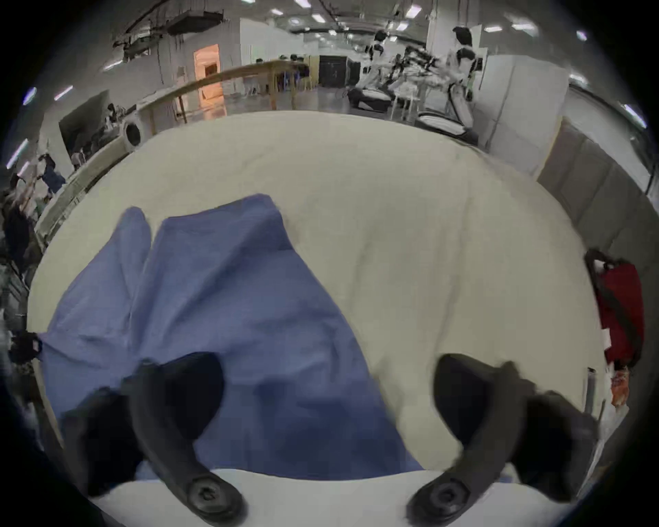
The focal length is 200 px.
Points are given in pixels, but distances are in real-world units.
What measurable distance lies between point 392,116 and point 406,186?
10.333 ft

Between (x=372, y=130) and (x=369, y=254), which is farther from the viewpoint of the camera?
(x=372, y=130)

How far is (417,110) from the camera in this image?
1923 mm

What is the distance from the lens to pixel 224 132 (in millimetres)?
445

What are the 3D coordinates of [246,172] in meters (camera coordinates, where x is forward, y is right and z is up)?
(0.270, -0.132, 0.145)

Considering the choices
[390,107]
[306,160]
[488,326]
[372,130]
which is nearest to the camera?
[488,326]

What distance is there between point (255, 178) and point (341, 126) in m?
0.351

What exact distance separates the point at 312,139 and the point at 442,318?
1.351 ft

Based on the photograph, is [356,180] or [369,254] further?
[356,180]

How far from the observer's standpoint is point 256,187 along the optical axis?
24.2 centimetres

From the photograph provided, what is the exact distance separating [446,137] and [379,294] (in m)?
0.746

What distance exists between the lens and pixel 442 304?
0.494 feet

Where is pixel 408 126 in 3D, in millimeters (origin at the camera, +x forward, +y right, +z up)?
(550, 282, 493)

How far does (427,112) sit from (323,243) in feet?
7.879

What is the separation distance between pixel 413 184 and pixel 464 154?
1.236 ft

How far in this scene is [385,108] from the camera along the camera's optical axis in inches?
96.51

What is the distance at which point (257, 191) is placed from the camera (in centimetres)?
23.5

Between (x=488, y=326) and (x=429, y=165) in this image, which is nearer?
(x=488, y=326)

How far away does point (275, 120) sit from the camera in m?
0.500

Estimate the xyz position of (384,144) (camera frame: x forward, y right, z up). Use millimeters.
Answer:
(373, 124, 265)

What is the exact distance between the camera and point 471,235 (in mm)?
208

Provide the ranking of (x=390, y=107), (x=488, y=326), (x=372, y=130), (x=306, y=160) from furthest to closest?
(x=390, y=107) > (x=372, y=130) > (x=306, y=160) > (x=488, y=326)

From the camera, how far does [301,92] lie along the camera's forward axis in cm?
401.4
